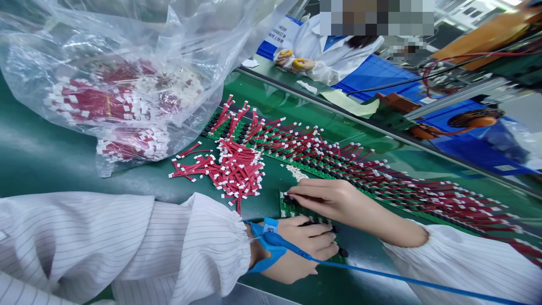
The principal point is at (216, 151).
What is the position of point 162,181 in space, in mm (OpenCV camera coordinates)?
(-79, 58, 195)

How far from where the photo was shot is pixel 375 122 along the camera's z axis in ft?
1.91

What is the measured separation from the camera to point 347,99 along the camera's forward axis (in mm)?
663

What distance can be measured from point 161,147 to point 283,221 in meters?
0.21

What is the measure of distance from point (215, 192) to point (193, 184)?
1.46 inches

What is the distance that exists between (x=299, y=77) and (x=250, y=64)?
345 mm

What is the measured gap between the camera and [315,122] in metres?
0.95

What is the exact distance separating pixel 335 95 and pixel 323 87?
164mm

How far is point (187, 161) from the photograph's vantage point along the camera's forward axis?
21.9 cm

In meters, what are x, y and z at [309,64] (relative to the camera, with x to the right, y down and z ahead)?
(0.468, -0.578, 0.668)

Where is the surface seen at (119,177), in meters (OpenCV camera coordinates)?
(-0.136, 0.049, 0.187)

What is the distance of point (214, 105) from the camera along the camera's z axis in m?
0.25

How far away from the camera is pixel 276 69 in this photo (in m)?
0.72

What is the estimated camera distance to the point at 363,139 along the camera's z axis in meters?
0.68

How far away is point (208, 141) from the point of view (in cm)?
25.7

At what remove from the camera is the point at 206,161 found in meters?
0.22
